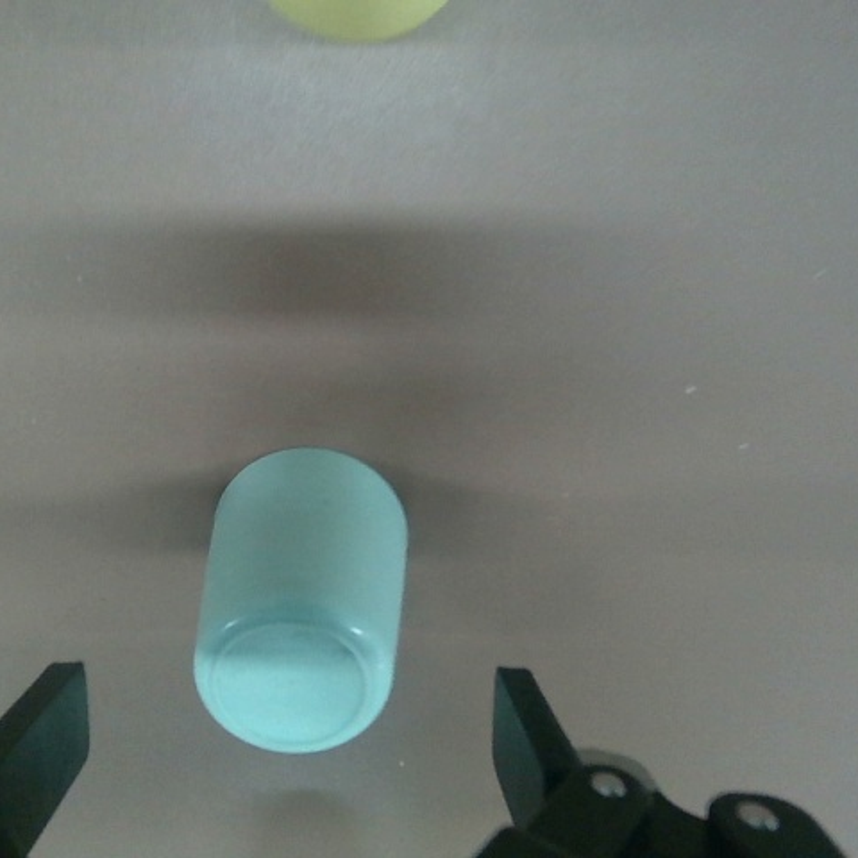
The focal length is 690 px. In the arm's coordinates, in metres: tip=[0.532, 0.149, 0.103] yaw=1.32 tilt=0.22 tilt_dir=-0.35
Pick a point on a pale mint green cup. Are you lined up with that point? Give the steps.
Pale mint green cup: pixel (301, 603)
Where the gripper would land: (305, 622)
Offset right in the picture ≈ -0.001 m
Offset up in the picture ≈ 0.005 m
Picture right, in the arm's axes = (cos(yaw), sin(yaw)) = (cos(1.32), sin(1.32)) = (0.248, 0.969)
Picture up, in the arm's axes = (-sin(yaw), cos(yaw)) = (-0.969, 0.248)
Move = offset right · picture right + offset up · picture up = -0.001 · (0.248, 0.969) + 0.005 · (-0.969, 0.248) = (-0.005, 0.000) m
New position = tip + move = (0.532, 0.149) + (-0.005, 0.000) = (0.527, 0.149) m
Length of the move = √((-0.005)² + 0.000²) = 0.005 m
Lined up (within 0.02 m)? 0.005 < 0.02, so yes
